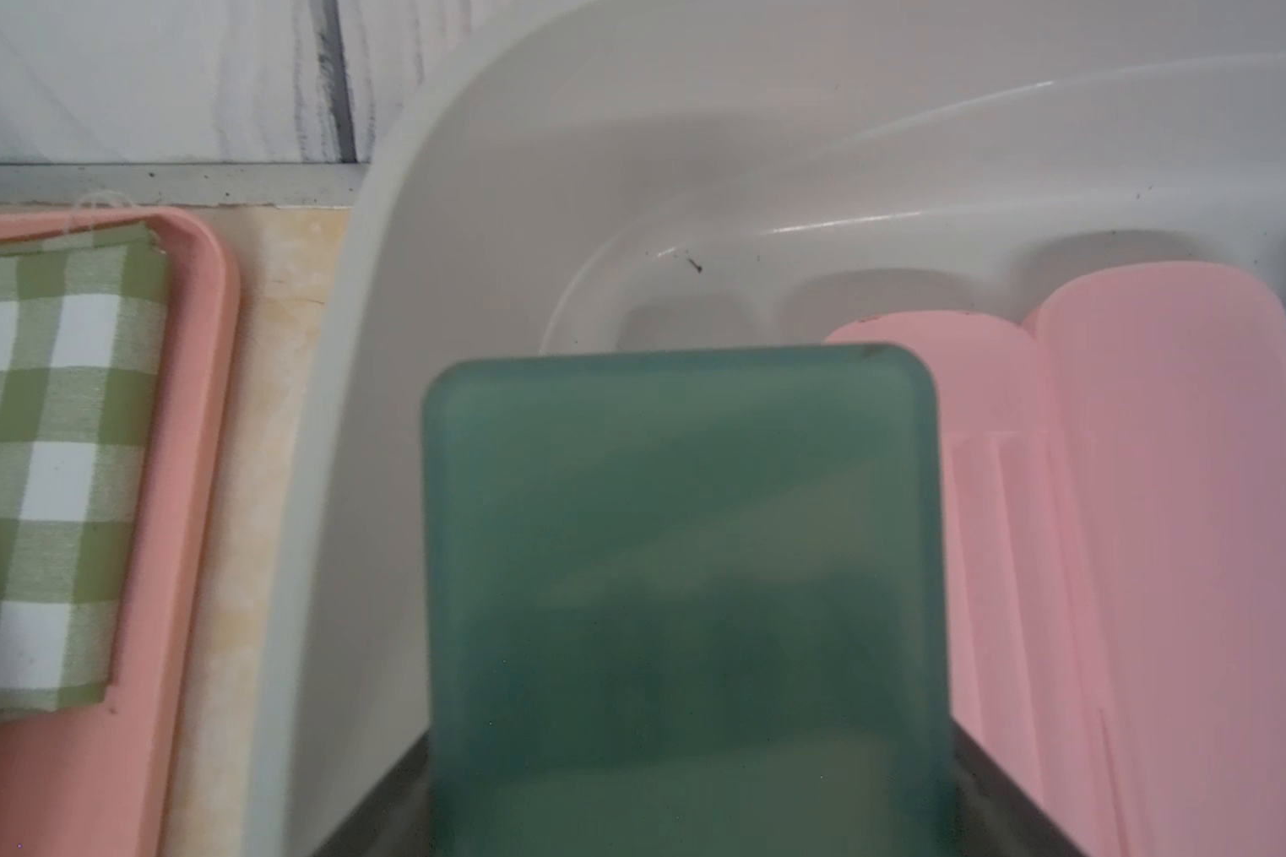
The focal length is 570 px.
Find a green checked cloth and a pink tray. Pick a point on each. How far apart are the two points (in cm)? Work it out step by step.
Green checked cloth: at (2, 343), depth ≈ 20.6 cm
Pink tray: at (53, 783), depth ≈ 19.0 cm
Gap across the image ≈ 14.4 cm
Depth gap = 20.6 - 19.0 = 1.6 cm
Distance = √(gap across the image² + depth gap²) = √(14.4² + 1.6²) = 14.5 cm
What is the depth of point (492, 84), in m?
0.128
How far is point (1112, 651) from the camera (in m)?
0.156
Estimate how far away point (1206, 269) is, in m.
0.171
